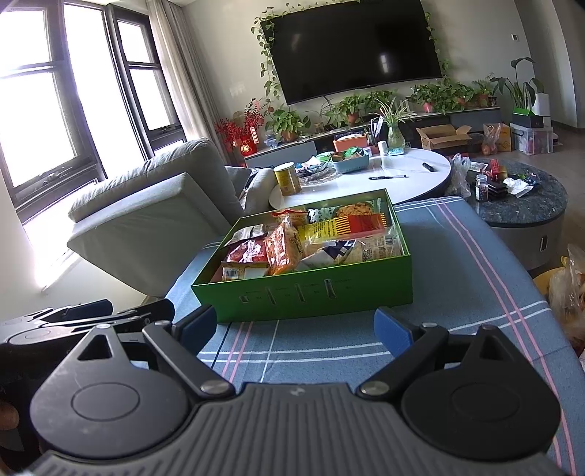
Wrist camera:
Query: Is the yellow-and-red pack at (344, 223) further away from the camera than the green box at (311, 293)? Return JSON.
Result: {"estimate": true}
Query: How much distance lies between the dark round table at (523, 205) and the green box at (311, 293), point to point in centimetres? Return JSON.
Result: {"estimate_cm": 81.7}
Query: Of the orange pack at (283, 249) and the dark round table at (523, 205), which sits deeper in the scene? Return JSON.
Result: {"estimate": "dark round table"}
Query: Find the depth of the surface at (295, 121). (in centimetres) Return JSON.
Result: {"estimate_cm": 221.8}
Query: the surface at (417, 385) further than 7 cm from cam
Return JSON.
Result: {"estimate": false}
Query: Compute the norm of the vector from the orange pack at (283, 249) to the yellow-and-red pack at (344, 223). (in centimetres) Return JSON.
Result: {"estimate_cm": 10.5}
